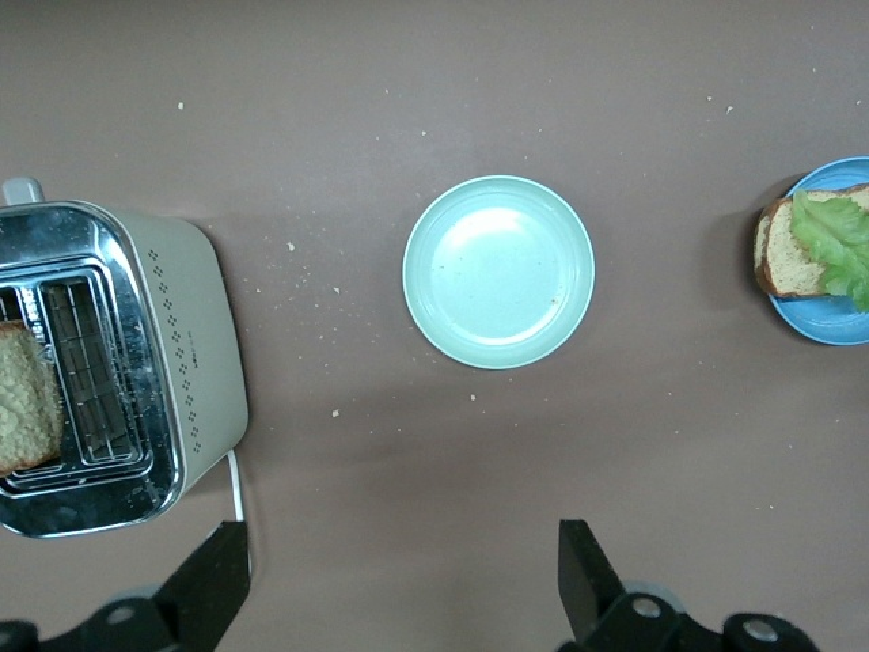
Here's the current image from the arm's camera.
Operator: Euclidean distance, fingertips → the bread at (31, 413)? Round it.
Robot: 37 cm
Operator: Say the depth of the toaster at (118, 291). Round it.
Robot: 38 cm
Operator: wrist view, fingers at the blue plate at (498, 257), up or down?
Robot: up
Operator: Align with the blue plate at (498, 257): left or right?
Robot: right
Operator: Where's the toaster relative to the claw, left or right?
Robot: left
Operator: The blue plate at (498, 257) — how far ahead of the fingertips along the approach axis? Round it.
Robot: 41 cm
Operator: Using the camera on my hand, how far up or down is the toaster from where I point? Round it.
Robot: up 7 cm
